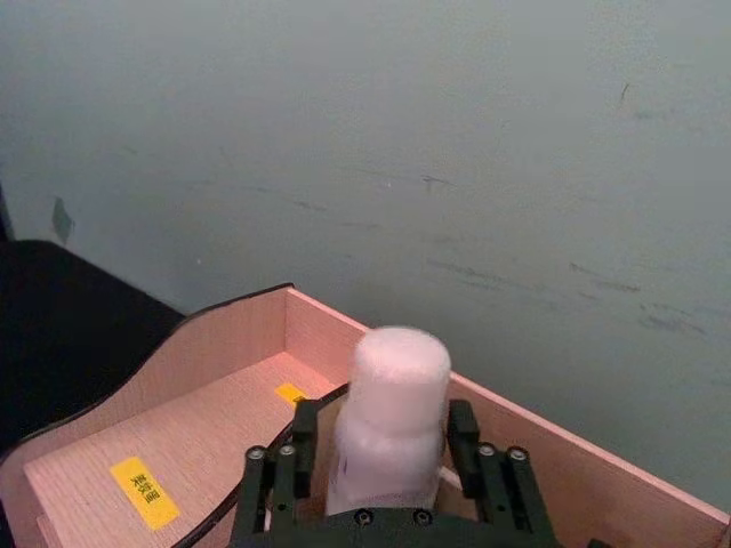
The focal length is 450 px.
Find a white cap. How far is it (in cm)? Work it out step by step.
Location: (402, 365)
Edges: (392, 430), (407, 327)
Size in the image = sqrt((407 - 392)**2 + (430 - 327)**2) = 104 px
Physical size ~ 3.9 cm
Depth = focal length * physical size / size in the image = 450 * 3.9 / 104 = 16.9 cm
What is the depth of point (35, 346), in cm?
46.5
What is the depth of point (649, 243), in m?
0.253
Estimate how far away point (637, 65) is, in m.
0.232
